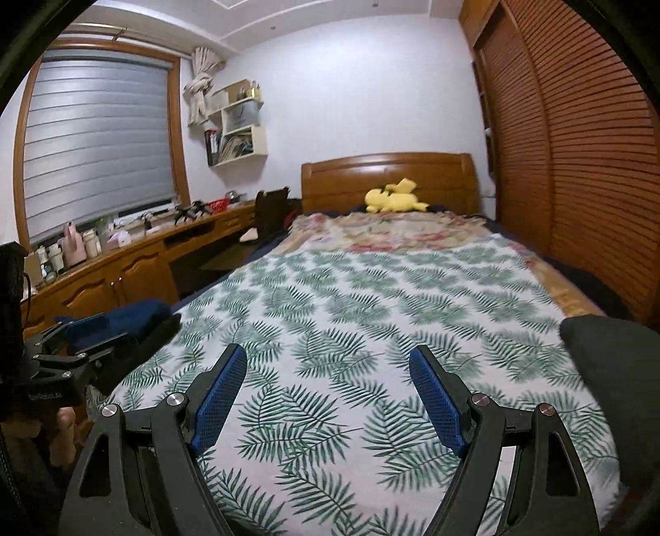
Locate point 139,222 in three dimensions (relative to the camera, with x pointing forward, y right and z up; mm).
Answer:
(1283, -1215, 349)

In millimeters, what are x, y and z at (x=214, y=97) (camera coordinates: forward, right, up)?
(1691, -1023, 1573)

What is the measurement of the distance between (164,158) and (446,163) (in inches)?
82.85

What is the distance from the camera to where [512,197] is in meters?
1.262

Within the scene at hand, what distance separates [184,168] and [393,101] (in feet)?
5.527

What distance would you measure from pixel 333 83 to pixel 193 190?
4.658 ft

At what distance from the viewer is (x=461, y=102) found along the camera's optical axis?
1.485m

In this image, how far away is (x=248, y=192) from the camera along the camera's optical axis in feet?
7.090

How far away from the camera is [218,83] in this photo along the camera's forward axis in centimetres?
174.2

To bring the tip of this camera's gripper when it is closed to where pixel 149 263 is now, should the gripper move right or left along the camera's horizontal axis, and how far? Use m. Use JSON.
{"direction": "left", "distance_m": 0.888}

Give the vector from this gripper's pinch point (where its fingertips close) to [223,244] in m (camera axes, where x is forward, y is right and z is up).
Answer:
(1.648, -0.793, 0.274)

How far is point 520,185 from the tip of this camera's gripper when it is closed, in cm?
158.4

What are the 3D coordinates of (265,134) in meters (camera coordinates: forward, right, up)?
(1.881, -0.555, 1.189)

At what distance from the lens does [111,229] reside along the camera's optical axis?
3.619 feet

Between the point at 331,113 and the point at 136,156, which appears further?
the point at 331,113

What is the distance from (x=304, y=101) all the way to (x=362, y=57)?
0.628 meters

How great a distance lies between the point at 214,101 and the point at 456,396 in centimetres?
249.5

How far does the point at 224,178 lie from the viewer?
2.127 m

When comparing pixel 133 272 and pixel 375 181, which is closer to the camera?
pixel 133 272

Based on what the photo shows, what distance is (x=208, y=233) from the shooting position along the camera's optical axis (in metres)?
1.514

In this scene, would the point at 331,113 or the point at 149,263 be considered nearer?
the point at 149,263

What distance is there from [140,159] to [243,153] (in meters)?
0.865

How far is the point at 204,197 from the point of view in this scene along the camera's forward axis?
1927 millimetres

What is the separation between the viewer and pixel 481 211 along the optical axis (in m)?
1.762
